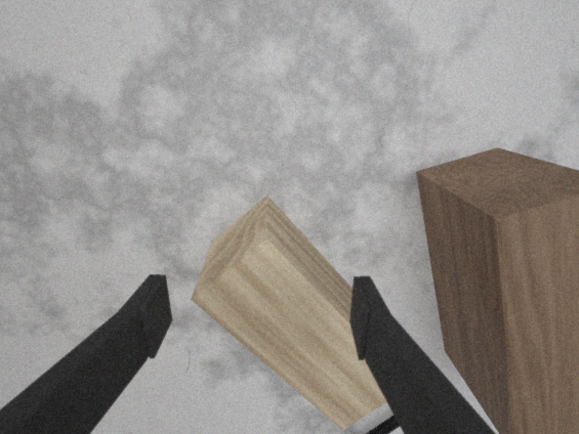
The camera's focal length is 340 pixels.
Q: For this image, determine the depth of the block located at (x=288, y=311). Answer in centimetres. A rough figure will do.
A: 14 centimetres
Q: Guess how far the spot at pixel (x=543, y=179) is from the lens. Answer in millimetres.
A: 134 millimetres
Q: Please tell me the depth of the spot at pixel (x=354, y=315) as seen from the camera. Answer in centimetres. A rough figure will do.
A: 11 centimetres
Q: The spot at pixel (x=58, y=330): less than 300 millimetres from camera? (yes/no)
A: yes
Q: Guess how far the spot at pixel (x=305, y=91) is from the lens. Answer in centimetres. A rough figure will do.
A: 16 centimetres
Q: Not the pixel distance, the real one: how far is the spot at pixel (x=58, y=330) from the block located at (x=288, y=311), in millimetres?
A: 154 millimetres
